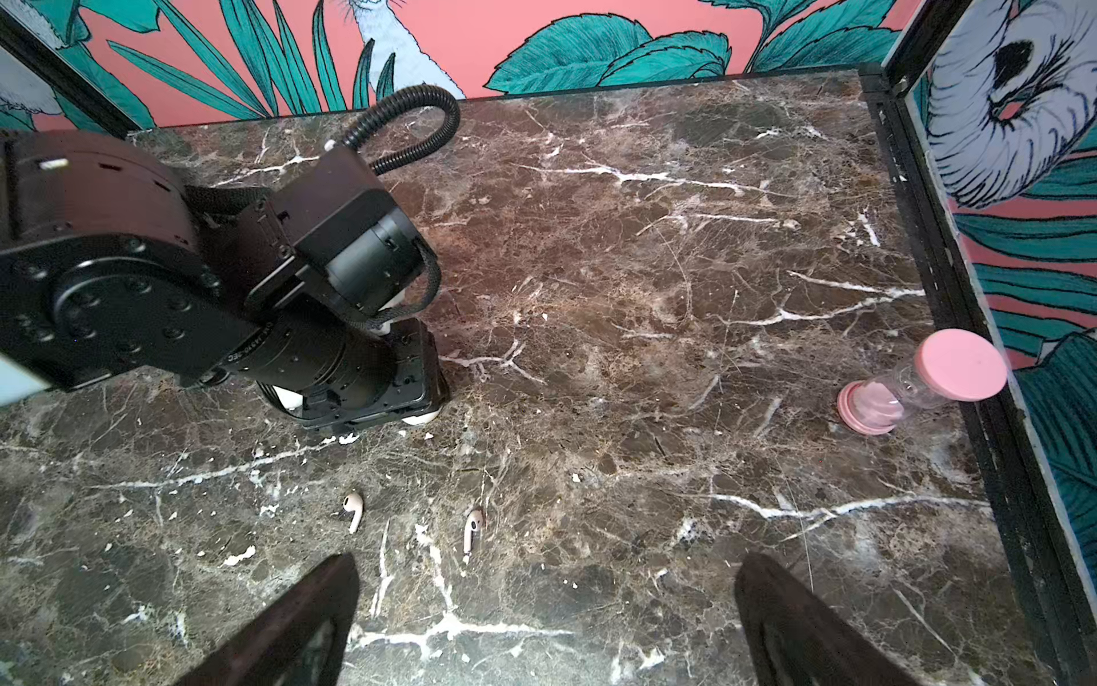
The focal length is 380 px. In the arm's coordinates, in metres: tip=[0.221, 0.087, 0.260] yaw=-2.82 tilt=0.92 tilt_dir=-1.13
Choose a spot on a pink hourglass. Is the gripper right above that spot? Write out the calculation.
Pink hourglass: at (924, 381)
Spot straight below the gripper: (588, 556)
Error right in the picture ~ 0.225 m
Error up in the picture ~ 0.095 m
Picture right, in the arm's axes = (cos(yaw), sin(yaw)) = (cos(-2.82), sin(-2.82)) = (-0.949, -0.316)
Picture up, in the arm's axes = (-sin(yaw), cos(yaw)) = (0.316, -0.949)
Move = error right * picture right + error up * picture up = 0.225 * (-0.949, -0.316) + 0.095 * (0.316, -0.949) = (-0.184, -0.161) m
Target = tip + move = (0.221, 0.087) + (-0.184, -0.161) = (0.037, -0.074) m
Length of the move = sqrt((-0.184)**2 + (-0.161)**2) = 0.244 m
Lined up (within 0.02 m)? 0.244 >= 0.02, so no
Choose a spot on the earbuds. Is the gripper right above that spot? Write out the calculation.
Earbuds: at (354, 506)
Spot straight below the gripper: (588, 556)
Error right in the picture ~ -0.212 m
Error up in the picture ~ 0.040 m
Picture right, in the arm's axes = (cos(yaw), sin(yaw)) = (cos(-2.82), sin(-2.82)) = (-0.949, -0.316)
Picture up, in the arm's axes = (-sin(yaw), cos(yaw)) = (0.316, -0.949)
Move = error right * picture right + error up * picture up = -0.212 * (-0.949, -0.316) + 0.040 * (0.316, -0.949) = (0.214, 0.029) m
Target = tip + move = (0.221, 0.087) + (0.214, 0.029) = (0.435, 0.116) m
Length of the move = sqrt(0.214**2 + 0.029**2) = 0.216 m
Lined up (within 0.02 m)? 0.216 >= 0.02, so no
